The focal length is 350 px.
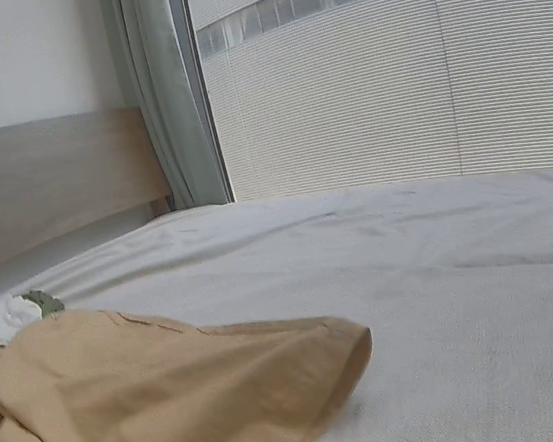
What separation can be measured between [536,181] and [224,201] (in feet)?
3.605

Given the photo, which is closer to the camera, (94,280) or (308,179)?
(94,280)

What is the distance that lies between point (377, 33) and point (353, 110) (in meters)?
0.268

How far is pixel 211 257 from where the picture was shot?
2.091 ft

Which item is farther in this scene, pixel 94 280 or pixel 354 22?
pixel 354 22

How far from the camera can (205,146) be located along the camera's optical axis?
1.391m

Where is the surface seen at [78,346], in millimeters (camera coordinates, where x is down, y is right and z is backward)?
(123, -214, -343)

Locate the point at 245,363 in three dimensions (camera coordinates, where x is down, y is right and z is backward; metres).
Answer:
(0.088, -0.022, -0.213)

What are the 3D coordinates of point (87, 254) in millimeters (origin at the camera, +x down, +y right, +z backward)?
(90, -600, -1083)

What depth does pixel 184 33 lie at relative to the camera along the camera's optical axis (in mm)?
1392

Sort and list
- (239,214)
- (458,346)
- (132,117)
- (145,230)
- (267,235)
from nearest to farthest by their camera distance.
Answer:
(458,346) → (267,235) → (239,214) → (145,230) → (132,117)

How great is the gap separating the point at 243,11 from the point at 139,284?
1.144m

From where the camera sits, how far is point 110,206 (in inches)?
51.12

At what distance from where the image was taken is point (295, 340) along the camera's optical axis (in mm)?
210

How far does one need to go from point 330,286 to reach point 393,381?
183mm

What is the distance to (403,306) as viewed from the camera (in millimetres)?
298

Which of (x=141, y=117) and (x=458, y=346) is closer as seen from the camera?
(x=458, y=346)

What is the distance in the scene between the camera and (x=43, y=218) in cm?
108.8

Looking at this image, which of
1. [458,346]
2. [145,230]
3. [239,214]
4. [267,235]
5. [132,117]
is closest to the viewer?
[458,346]

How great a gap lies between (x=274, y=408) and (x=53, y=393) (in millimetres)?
176

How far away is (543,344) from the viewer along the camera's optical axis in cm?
18.6

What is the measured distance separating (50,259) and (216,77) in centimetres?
91.0

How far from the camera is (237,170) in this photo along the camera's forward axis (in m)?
1.476
